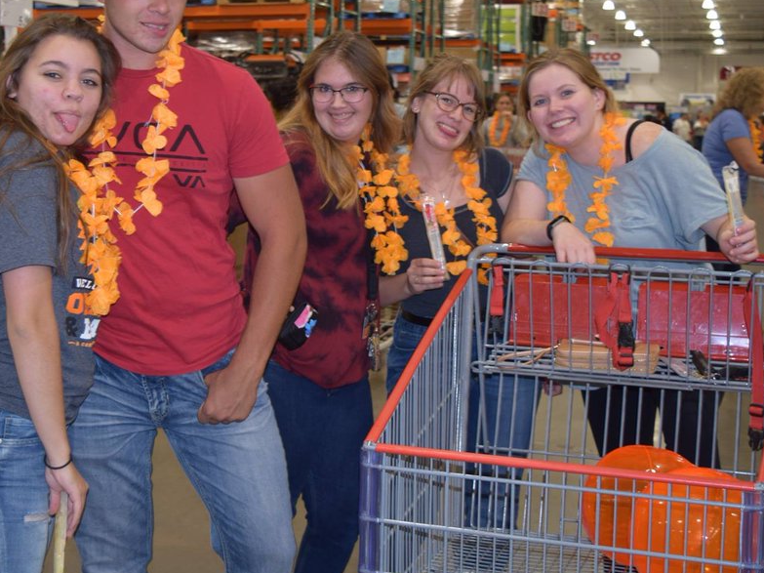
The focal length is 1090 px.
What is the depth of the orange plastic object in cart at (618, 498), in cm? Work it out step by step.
Endpoints: (671, 451), (605, 556)
Physical size ≈ 23.6 cm
Size in the image = √((671 - 605)² + (556 - 451)²) = 124 px
Depth = focal length × physical size / size in the image = 1090 × 23.6 / 124 = 207.5 cm
